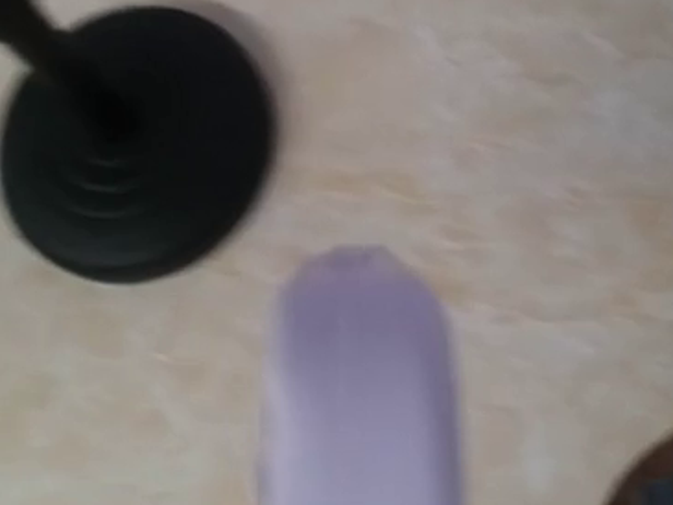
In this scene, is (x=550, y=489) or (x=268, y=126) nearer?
(x=550, y=489)

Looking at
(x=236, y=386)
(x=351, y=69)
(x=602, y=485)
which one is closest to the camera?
(x=602, y=485)

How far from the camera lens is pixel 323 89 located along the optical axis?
36.2 centimetres

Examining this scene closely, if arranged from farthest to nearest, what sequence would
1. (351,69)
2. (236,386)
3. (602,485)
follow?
1. (351,69)
2. (236,386)
3. (602,485)

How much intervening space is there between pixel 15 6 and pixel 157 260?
12.3 centimetres

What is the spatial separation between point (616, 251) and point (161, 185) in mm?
168

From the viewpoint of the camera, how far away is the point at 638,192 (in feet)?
1.10

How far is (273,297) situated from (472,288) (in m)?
0.07

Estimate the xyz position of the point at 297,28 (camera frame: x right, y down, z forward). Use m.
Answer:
(-0.016, -0.090, 0.370)

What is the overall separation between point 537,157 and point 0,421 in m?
0.23

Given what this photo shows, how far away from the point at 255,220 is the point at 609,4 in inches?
6.40

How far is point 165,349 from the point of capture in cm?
34.7

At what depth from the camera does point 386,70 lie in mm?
360

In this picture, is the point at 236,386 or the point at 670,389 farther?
the point at 236,386

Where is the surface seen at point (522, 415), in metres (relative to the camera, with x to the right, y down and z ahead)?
(0.065, 0.057, 0.324)

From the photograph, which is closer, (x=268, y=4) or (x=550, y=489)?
(x=550, y=489)

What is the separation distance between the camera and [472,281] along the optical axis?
1.107 ft

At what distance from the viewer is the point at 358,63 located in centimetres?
36.3

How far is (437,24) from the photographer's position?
14.25 inches

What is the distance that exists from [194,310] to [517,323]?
0.388 ft

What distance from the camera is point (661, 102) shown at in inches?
13.49

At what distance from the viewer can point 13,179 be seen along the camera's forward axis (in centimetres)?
35.9

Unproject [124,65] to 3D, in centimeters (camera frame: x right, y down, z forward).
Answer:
(-8.3, -7.2, 35.7)
